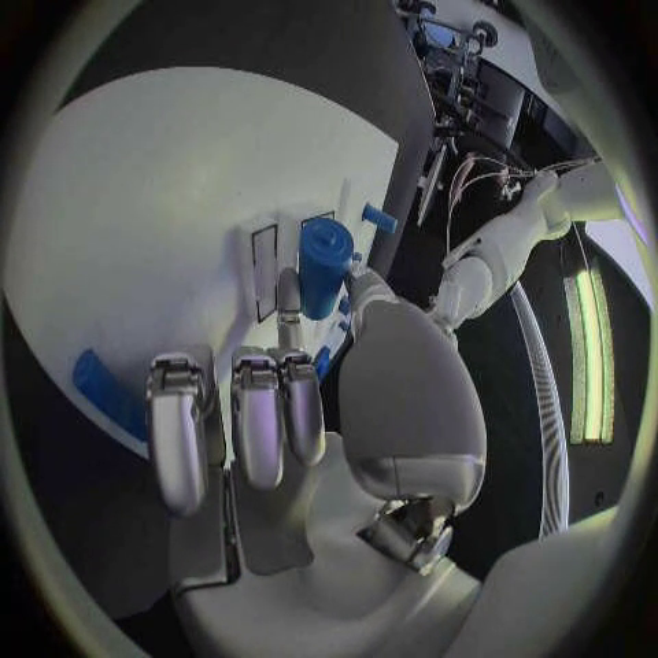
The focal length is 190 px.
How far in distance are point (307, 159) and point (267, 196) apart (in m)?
0.038

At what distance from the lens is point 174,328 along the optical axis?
0.081 metres

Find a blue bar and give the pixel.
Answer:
(110, 392)

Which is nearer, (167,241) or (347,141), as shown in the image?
(167,241)

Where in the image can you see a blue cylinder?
(325, 259)

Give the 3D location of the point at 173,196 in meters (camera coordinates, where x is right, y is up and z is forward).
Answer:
(-0.063, 0.044, 0.054)

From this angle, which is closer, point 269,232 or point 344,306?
point 269,232

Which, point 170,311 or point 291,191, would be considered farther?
point 291,191

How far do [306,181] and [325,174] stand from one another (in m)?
0.024

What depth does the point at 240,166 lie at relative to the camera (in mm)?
74

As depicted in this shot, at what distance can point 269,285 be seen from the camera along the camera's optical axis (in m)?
0.119

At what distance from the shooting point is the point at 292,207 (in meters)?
0.118

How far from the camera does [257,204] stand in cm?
9.4

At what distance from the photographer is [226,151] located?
0.064m

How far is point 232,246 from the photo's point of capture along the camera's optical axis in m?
0.093

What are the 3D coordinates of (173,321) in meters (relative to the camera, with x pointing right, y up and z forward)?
(-0.080, 0.003, 0.079)

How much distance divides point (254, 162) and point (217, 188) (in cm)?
2.3

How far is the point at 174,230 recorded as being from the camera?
0.062m

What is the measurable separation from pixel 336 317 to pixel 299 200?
0.692 ft
